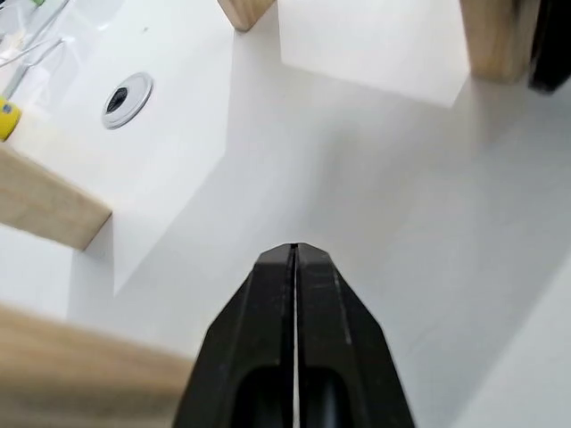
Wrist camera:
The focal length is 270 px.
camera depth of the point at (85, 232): 182 millimeters
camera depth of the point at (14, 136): 341 millimeters
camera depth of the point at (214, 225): 144 millimeters
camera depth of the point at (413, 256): 99 millimeters
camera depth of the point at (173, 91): 208 millimeters
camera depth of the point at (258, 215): 133 millimeters
